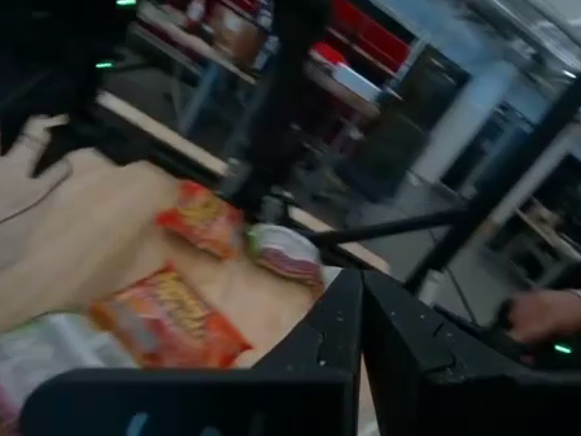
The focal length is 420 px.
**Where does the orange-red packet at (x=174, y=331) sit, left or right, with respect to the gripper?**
It's left for the orange-red packet at (x=174, y=331).

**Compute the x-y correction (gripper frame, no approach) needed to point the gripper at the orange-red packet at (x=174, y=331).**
Go 16.1 centimeters to the left and 19.2 centimeters down.

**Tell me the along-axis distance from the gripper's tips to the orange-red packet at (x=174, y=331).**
Approx. 25.3 centimeters.

